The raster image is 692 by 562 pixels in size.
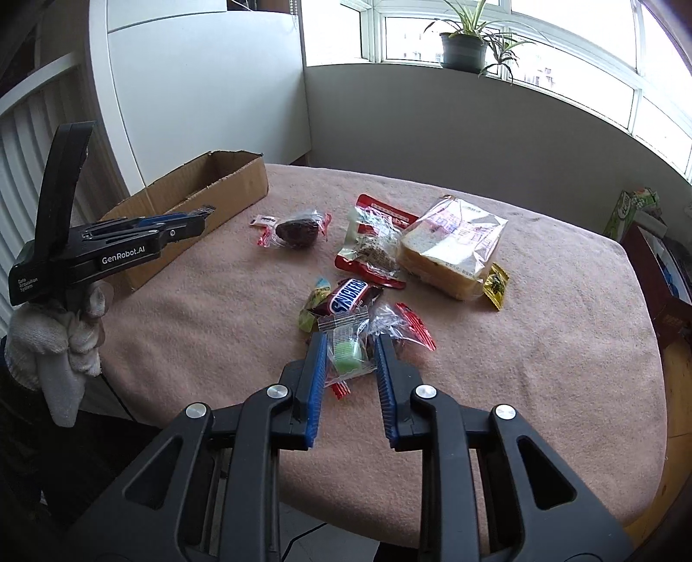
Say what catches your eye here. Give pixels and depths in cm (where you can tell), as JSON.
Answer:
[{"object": "wrapped bread slice", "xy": [452, 244], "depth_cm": 22.6}, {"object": "red packet", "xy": [372, 251], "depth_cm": 25.3}, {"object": "yellow sachet", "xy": [497, 285], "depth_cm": 22.4}, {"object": "dark wrapped cake", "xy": [298, 234], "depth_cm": 27.4}, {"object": "clear wrapped green candy", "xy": [346, 352]}]

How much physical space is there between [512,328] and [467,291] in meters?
0.055

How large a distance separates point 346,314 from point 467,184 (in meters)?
0.751

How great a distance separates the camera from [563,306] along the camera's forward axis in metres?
0.207

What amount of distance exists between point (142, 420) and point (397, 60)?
5.561 ft

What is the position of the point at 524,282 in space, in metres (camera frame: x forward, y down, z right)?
(0.236, 0.010, 0.187)

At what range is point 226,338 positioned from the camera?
0.205 m

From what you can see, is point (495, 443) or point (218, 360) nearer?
point (495, 443)

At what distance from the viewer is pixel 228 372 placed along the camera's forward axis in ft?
0.596

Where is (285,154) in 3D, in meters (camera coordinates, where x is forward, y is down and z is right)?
(0.765, -0.375, -0.195)

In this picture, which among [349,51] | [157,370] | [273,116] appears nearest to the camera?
[157,370]

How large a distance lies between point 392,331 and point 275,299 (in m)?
0.113

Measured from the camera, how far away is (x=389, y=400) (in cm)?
7.7

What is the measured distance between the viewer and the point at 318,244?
29.2 cm

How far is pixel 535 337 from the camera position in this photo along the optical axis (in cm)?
18.5

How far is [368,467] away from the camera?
13.3 cm

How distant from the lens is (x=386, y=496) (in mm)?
118

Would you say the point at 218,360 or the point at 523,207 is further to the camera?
the point at 523,207
